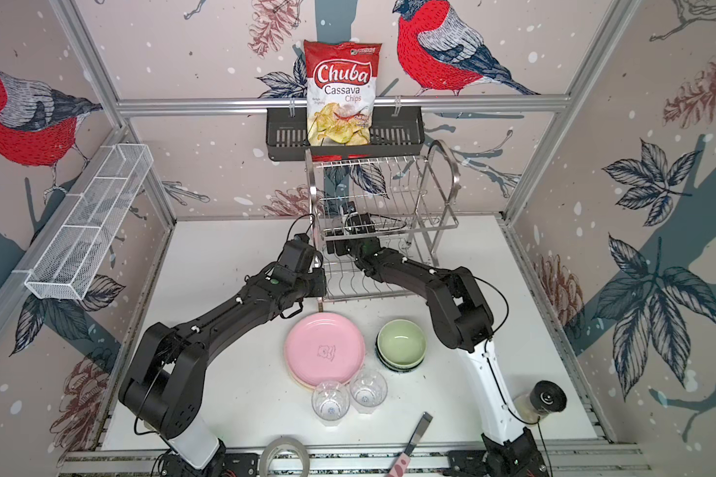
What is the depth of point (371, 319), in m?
0.97
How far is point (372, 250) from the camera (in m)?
0.88
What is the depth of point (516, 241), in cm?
122.7
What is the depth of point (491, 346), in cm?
64.5
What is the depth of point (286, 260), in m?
0.70
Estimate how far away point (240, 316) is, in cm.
55.4
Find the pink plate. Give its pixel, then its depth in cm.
(322, 347), 90.8 cm
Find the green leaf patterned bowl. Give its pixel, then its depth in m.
(399, 357), 0.876 m
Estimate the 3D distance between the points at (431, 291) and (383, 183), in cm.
63.7
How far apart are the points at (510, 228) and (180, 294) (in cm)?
113.4
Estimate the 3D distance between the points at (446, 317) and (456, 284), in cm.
8.3
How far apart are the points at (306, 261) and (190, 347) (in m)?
0.29
